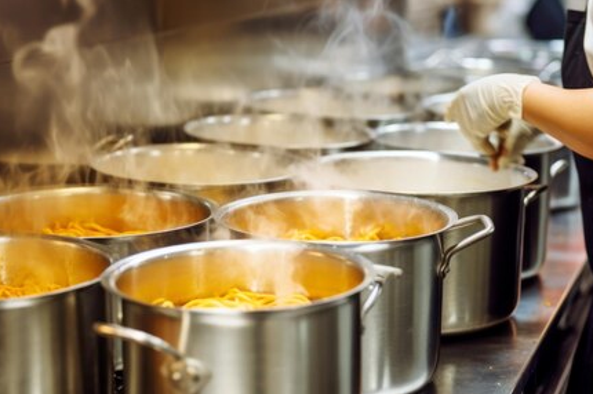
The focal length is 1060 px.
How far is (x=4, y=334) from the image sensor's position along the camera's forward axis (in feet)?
4.51

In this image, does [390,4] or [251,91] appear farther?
[390,4]

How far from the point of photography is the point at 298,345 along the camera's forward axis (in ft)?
4.45

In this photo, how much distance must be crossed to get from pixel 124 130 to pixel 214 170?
29 centimetres

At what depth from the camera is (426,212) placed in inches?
77.8

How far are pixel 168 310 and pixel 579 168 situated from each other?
3.82 feet

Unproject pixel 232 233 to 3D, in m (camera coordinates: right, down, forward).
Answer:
(-0.11, 0.06, 1.77)

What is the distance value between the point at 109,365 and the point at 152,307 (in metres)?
0.26

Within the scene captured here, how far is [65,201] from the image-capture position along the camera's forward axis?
6.81 ft

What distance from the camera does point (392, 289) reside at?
1674 millimetres

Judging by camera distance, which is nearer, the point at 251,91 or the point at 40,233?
the point at 40,233

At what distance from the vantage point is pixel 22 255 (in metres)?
1.72

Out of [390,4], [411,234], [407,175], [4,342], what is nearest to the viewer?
[4,342]

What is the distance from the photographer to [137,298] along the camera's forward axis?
152 centimetres

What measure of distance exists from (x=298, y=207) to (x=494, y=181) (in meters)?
0.59

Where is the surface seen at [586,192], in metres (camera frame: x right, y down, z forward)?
(0.60, -0.01, 2.18)

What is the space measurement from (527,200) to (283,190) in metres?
0.51

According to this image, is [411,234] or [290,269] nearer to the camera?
[290,269]

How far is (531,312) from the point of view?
90.9 inches

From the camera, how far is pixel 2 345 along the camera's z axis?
1376 mm

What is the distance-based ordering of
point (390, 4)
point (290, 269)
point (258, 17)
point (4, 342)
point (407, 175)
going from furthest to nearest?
point (390, 4) > point (258, 17) > point (407, 175) > point (290, 269) > point (4, 342)

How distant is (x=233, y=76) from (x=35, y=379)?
192 centimetres

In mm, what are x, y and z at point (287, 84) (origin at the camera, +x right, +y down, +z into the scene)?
(-31, -388, 3651)
